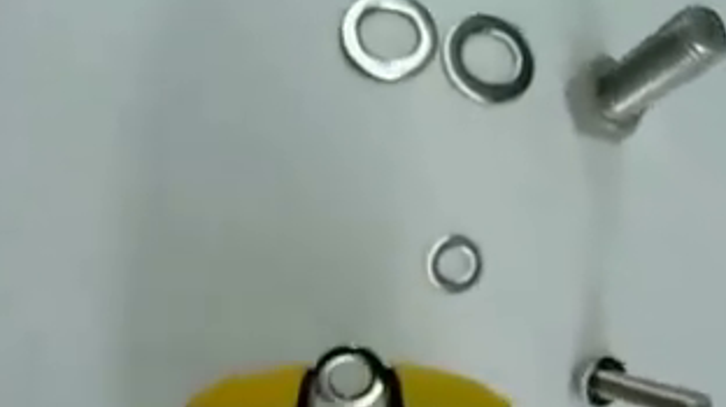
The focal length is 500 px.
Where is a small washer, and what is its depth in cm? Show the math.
Location: (380, 70)
Edge pixels: (355, 2), (421, 68)
Size in the image = sqrt((421 - 355)**2 + (68 - 2)**2) = 93 px
Real size ~ 3.4 cm
Distance from the camera = focal length * real size / size in the image = 500 * 3.4 / 93 = 18.3 cm
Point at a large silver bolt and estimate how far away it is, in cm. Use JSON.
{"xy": [613, 94], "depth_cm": 15.0}
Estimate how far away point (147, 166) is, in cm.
16.0
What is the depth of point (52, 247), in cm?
15.3
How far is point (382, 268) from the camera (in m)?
0.154
